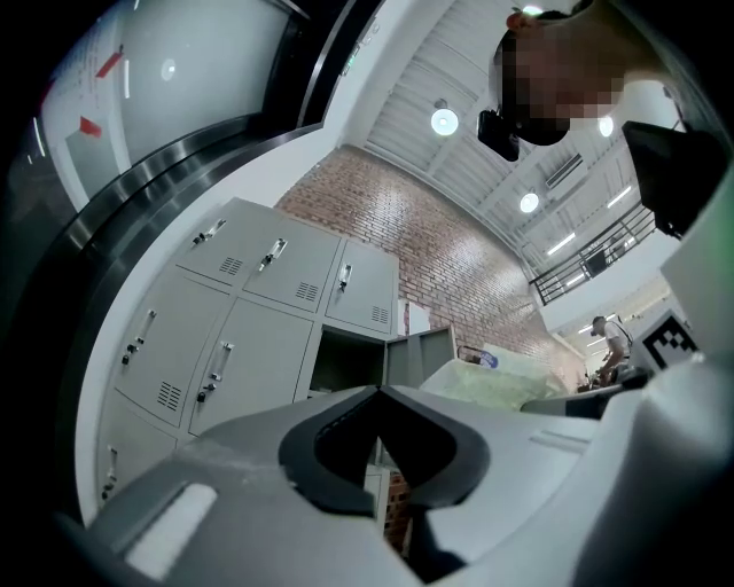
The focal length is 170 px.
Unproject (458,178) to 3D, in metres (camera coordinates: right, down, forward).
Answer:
(1.970, -2.623, 3.181)

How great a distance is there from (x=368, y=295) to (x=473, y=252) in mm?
2414

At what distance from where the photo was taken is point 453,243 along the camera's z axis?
2.229 meters

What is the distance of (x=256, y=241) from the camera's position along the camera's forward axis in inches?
23.45

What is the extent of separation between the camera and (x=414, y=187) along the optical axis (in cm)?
277.6

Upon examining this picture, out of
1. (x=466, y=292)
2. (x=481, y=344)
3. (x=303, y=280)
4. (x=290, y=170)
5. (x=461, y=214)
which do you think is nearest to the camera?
(x=303, y=280)

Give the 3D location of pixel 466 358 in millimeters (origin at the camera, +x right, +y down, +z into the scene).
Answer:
(631, 411, 1014)

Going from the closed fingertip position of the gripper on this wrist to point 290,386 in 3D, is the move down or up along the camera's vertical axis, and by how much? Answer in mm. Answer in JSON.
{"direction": "down", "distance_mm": 202}

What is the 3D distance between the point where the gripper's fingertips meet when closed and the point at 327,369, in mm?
719

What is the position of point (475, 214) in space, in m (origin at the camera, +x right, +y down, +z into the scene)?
(2.563, -1.964, 3.605)

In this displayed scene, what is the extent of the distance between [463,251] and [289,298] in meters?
2.429

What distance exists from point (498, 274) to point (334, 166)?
3.005 meters

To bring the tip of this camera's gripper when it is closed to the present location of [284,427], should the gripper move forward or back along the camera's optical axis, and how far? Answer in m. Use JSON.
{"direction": "back", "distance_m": 0.051}

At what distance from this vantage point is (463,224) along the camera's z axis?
9.479 ft

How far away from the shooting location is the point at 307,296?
58.5 centimetres

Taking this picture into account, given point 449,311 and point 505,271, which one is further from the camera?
point 505,271

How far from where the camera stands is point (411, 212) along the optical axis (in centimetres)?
215.0

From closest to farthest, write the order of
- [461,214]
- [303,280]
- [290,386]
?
[290,386] → [303,280] → [461,214]

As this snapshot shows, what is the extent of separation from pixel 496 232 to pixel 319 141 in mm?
4408

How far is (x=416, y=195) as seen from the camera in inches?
102.51

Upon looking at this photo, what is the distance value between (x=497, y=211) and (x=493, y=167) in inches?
41.69

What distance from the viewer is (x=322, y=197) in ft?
5.135

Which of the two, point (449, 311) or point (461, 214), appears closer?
point (449, 311)

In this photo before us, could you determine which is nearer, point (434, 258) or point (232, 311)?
point (232, 311)

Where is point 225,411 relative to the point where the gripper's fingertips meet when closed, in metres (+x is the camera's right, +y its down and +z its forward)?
(-0.380, 0.245, 0.209)

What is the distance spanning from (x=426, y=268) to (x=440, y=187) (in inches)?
114.11

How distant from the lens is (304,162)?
1479 millimetres
